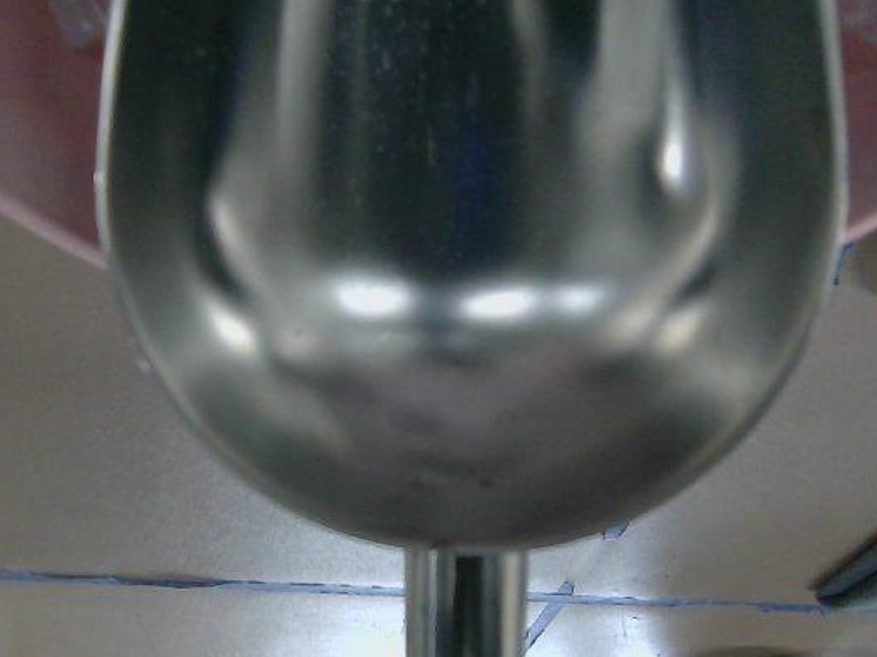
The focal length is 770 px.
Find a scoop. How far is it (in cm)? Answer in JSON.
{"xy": [469, 220], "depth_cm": 9.5}
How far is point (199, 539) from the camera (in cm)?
38.4
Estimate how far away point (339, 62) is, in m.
0.092
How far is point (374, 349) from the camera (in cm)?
9.7
